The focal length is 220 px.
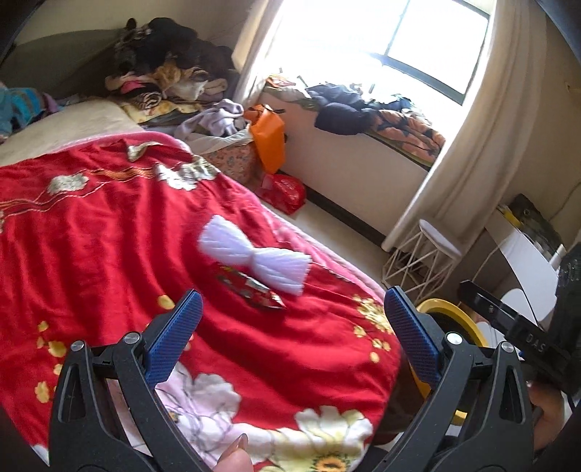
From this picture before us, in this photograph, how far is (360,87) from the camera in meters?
1.412

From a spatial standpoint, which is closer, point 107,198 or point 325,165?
point 107,198

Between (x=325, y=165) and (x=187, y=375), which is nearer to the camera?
(x=187, y=375)

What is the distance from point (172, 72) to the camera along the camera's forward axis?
1.040 meters

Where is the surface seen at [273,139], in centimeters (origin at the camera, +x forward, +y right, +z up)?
(137.8, -11.2, 60.3)

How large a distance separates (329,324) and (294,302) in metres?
0.055

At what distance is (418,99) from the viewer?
5.011ft

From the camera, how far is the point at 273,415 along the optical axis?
15.6 centimetres

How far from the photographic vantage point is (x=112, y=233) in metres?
0.234

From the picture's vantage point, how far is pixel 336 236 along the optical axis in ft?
4.746

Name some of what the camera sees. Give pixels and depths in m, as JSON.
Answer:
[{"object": "red blanket", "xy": [108, 236], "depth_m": 0.225}]

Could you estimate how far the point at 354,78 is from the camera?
1649 mm

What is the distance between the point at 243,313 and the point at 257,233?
13.8cm

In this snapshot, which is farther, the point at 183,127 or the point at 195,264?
the point at 183,127

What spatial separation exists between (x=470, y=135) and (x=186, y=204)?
1330mm

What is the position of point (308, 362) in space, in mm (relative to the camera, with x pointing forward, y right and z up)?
(202, 19, -134)

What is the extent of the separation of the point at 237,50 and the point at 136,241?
5.966 feet

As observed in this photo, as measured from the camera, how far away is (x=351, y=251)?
54.03 inches
